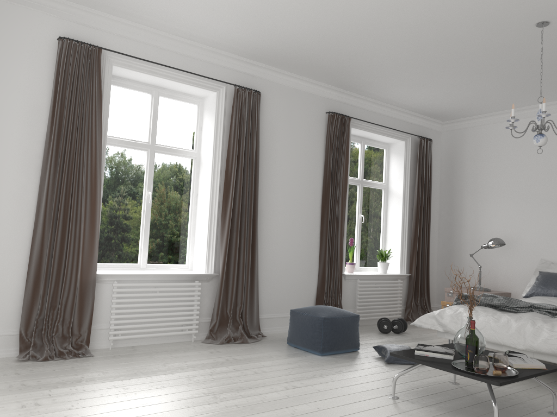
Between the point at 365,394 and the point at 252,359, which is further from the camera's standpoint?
the point at 252,359

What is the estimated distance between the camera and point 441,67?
5202mm

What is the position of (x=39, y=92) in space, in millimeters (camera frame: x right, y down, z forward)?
(-2030, -986, 4095)

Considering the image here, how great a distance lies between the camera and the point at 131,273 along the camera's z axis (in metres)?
4.46

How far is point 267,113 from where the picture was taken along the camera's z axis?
554 cm

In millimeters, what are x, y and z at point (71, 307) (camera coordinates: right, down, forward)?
(-1748, 838, 4074)

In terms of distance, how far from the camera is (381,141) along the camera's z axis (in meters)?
7.19

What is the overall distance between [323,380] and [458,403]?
98 centimetres

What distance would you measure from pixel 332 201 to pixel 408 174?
5.37 feet

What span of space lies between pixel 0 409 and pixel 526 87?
5970 mm

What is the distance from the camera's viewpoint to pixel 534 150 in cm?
638

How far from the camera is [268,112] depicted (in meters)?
5.54

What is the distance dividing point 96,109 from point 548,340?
13.9 ft

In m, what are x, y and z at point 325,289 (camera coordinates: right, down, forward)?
(0.57, 0.99, 5.89)

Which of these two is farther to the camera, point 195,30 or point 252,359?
point 195,30

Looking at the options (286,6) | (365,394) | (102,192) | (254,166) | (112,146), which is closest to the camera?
(365,394)

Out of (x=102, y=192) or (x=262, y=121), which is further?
(x=262, y=121)

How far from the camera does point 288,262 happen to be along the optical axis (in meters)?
5.68

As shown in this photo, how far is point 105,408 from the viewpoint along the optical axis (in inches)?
114

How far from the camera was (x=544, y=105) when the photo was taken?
381cm

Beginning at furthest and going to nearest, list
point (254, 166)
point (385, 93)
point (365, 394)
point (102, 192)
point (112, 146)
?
point (385, 93), point (254, 166), point (112, 146), point (102, 192), point (365, 394)

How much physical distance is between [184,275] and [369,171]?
3.44 metres

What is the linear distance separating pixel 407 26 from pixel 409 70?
112 centimetres
